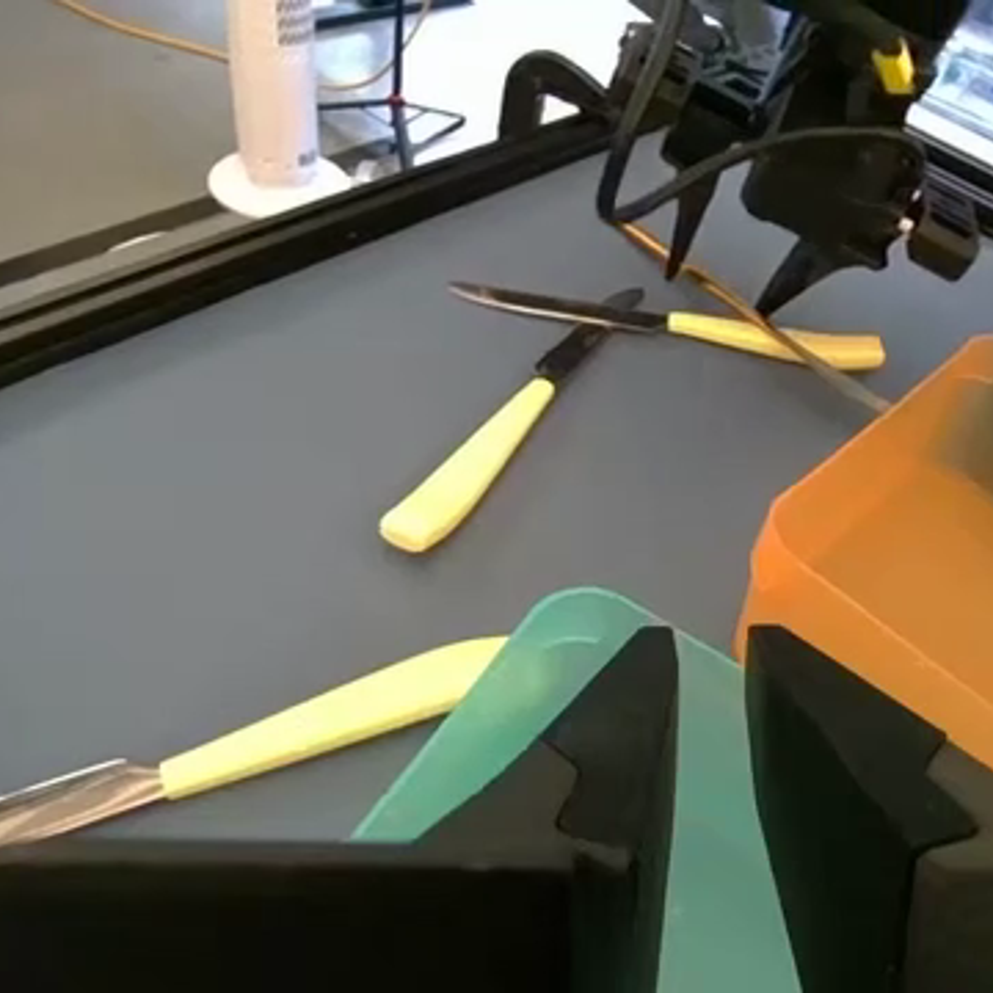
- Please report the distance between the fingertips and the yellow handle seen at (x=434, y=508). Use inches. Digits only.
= 8.9
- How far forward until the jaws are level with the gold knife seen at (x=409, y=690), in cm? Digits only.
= 13.9
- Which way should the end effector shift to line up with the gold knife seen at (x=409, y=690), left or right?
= left
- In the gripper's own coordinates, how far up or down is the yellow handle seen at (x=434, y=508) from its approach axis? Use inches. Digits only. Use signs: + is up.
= -2.2
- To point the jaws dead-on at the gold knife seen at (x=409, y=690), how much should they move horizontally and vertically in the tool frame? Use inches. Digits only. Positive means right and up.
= (-3.0, -3.5)
